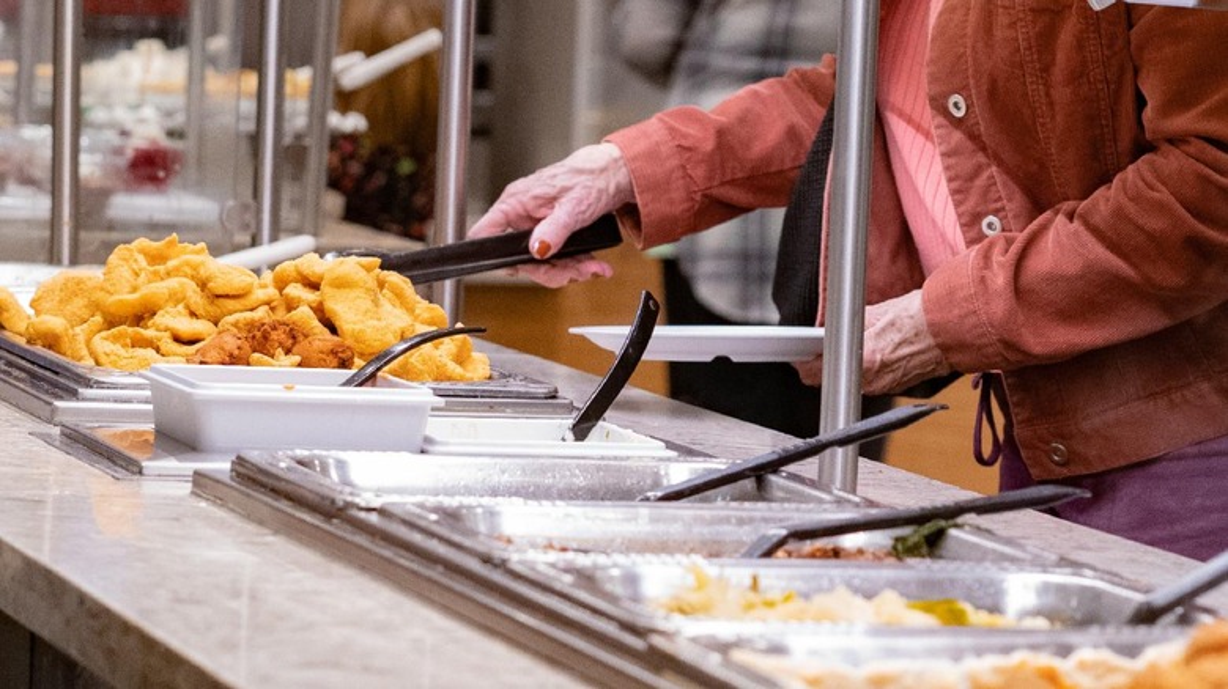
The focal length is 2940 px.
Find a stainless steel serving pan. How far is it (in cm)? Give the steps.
Pixel: (861, 578)
Endpoints: (526, 568), (1206, 615)
Span in pixels = sqrt((1206 - 526)**2 + (615 - 568)**2) = 682 px
Physical span ~ 46.2 cm
Distance = focal length * physical span / span in pixels = 2940 * 46.2 / 682 = 199.2 cm
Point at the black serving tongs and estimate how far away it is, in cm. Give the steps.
Pixel: (912, 516)
Endpoints: (742, 554), (1085, 491)
Span in pixels = sqrt((1085 - 742)**2 + (554 - 491)**2) = 349 px
Physical span ~ 24.9 cm
Distance = focal length * physical span / span in pixels = 2940 * 24.9 / 349 = 209.8 cm
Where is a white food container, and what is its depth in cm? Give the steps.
Pixel: (285, 408)
Endpoints: (153, 401), (440, 405)
Span in pixels = sqrt((440 - 153)**2 + (405 - 401)**2) = 287 px
Physical span ~ 24.3 cm
Distance = focal length * physical span / span in pixels = 2940 * 24.3 / 287 = 248.9 cm
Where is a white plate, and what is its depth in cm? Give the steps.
Pixel: (718, 342)
Endpoints: (570, 329), (822, 345)
Span in pixels = sqrt((822 - 570)**2 + (345 - 329)**2) = 253 px
Physical span ~ 24.8 cm
Distance = focal length * physical span / span in pixels = 2940 * 24.8 / 253 = 288.2 cm
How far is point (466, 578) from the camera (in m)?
1.970
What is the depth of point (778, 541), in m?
2.063
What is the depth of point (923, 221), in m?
3.279
